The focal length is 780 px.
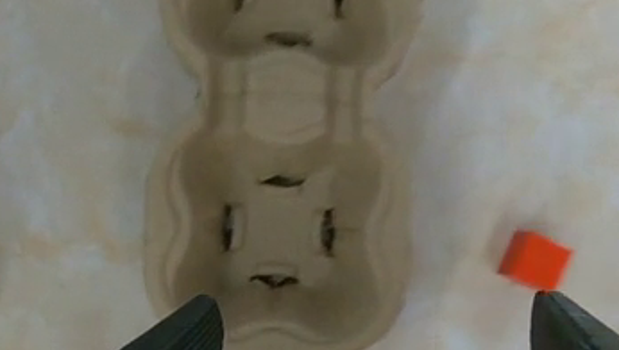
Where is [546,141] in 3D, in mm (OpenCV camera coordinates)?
(127, -18, 405)

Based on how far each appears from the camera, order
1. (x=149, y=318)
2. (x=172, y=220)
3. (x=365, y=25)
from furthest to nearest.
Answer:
(x=149, y=318)
(x=365, y=25)
(x=172, y=220)

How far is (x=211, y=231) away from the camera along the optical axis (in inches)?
13.37

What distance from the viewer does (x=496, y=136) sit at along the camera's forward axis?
1.322 feet

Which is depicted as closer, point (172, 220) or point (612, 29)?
point (172, 220)

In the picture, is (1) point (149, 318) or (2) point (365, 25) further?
(1) point (149, 318)

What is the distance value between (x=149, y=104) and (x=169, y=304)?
0.404ft

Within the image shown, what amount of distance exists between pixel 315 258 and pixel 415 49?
0.415 ft

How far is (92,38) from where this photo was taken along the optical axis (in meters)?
0.394

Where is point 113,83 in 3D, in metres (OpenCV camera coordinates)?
(-0.096, -0.045, 0.393)

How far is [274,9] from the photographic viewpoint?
35.9 cm

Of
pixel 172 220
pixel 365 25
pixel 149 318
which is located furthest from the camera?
pixel 149 318

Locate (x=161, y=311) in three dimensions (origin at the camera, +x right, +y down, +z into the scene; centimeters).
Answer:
(-5.8, 5.4, 30.8)

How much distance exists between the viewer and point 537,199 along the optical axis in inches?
15.83

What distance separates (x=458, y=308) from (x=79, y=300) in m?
0.190

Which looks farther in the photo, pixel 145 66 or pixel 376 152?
pixel 145 66

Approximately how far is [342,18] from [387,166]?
80 millimetres

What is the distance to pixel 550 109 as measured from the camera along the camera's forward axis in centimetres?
40.6

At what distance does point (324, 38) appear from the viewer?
0.358 metres

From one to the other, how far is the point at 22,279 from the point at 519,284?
0.818ft

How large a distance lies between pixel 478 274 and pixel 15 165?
0.778 ft

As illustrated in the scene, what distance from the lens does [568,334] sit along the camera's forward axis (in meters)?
0.116

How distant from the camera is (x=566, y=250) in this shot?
37.5 cm
